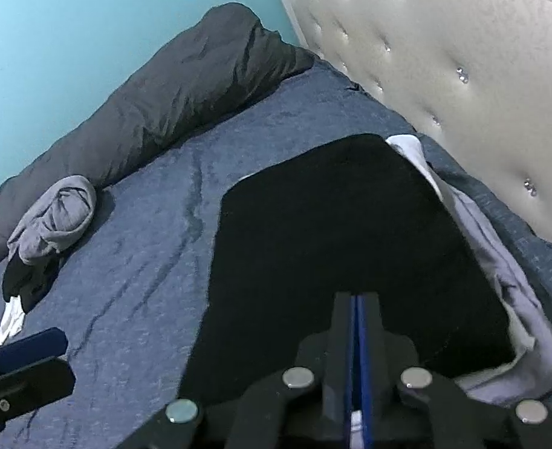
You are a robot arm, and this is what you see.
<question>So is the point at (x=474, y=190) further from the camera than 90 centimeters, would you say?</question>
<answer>no</answer>
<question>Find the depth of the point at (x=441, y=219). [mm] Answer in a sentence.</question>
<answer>The estimated depth of the point at (x=441, y=219) from the camera is 237 millimeters.</answer>
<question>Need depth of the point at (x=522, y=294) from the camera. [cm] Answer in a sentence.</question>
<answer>The distance from the camera to the point at (x=522, y=294) is 20.4 centimeters.</answer>
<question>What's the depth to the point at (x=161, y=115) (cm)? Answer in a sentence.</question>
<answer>Looking through the camera, the point at (x=161, y=115) is about 98.9 centimeters away.</answer>
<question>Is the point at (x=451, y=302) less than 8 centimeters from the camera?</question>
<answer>no</answer>
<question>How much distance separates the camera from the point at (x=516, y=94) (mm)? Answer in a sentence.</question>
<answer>In camera coordinates, the point at (x=516, y=94) has a depth of 257 millimeters.</answer>
